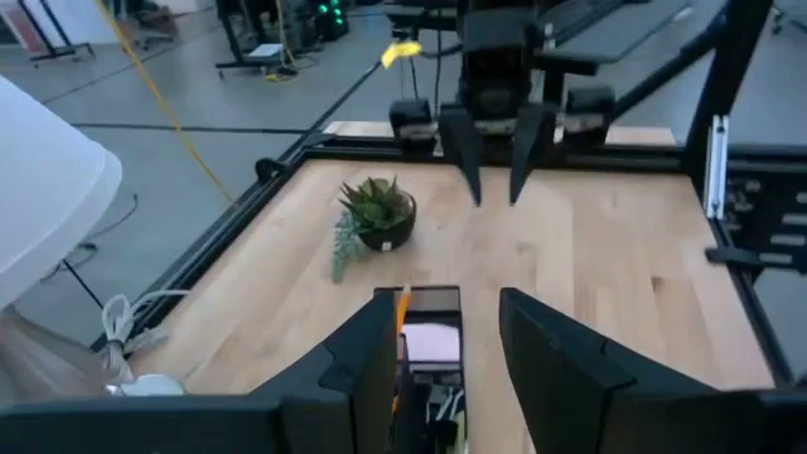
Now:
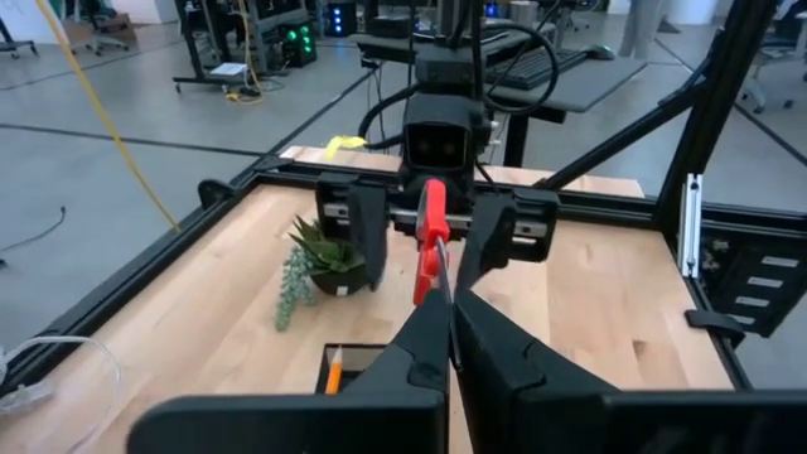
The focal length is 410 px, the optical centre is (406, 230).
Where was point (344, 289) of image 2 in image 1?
[388, 244]
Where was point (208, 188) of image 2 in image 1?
[264, 166]
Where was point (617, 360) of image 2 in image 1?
[636, 295]
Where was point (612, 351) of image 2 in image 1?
[631, 287]
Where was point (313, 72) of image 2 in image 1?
[346, 44]
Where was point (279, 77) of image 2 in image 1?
[314, 53]
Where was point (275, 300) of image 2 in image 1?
[330, 258]
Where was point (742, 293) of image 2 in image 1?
[776, 231]
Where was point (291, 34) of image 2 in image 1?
[322, 8]
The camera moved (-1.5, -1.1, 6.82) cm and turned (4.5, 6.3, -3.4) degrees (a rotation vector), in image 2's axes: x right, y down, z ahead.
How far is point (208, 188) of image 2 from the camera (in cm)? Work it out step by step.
In image 1: (264, 166)
Lens distortion: small
Corrected for the turn = (264, 166) rotated by (-4.5, -6.3, 3.4) degrees = (216, 187)
Disparity in x = 216 − 208 = 8 px, too small to triangulate
Depth by eye ≈ 72.9 cm
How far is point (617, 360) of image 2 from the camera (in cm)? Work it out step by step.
In image 1: (636, 295)
Lens distortion: small
Corrected for the turn = (636, 295) rotated by (-4.5, -6.3, 3.4) degrees = (578, 336)
Disparity in x = 578 − 617 = -39 px
Pixels from centre = 578 − 406 = 172 px
Depth = (focal length × move right − pixels from centre × move ahead) ÷ disparity = (410 × (-1.5) − 172 × 6.82) ÷ (-39) = (-615 − 1173.04) ÷ (-39) = -1788.04 ÷ (-39) = 45.8 cm
